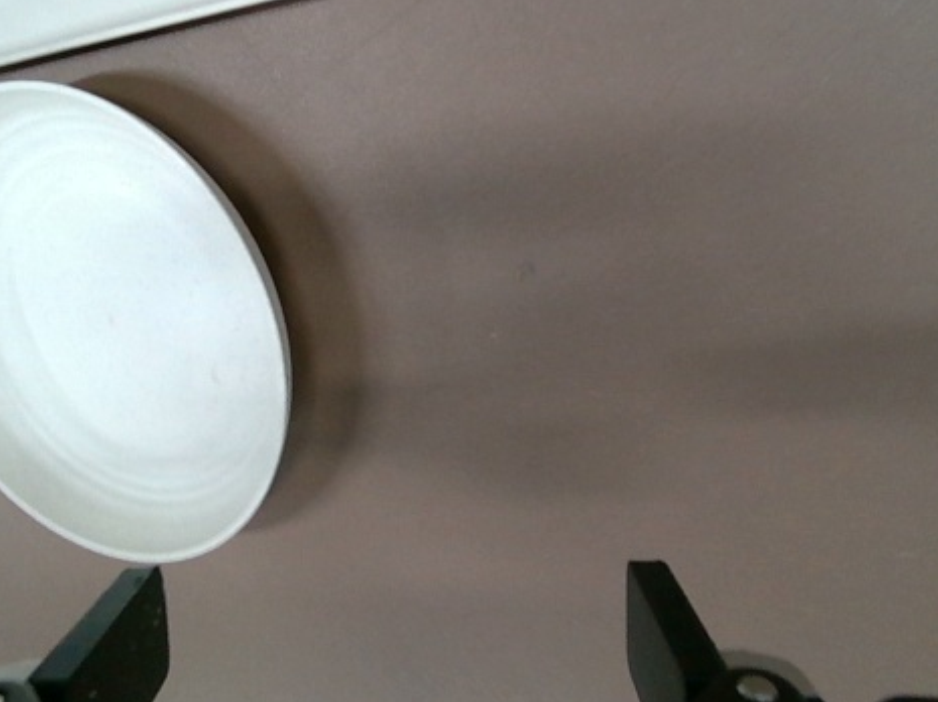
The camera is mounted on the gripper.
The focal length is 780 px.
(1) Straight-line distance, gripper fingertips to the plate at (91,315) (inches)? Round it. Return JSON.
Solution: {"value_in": 9}
